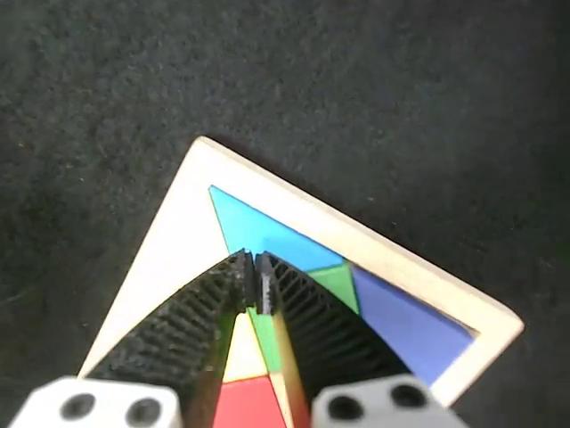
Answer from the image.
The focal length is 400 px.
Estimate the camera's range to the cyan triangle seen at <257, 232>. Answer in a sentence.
The cyan triangle seen at <257, 232> has a depth from the camera of 0.138 metres.
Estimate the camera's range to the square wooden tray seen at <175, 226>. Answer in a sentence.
The square wooden tray seen at <175, 226> has a depth from the camera of 0.142 metres.
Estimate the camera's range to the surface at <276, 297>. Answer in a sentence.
The surface at <276, 297> has a depth from the camera of 0.112 metres.
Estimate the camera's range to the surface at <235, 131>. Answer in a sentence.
The surface at <235, 131> has a depth from the camera of 0.133 metres.
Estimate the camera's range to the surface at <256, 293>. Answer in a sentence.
The surface at <256, 293> has a depth from the camera of 0.124 metres.
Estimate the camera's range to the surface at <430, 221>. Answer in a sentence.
The surface at <430, 221> has a depth from the camera of 0.139 metres.
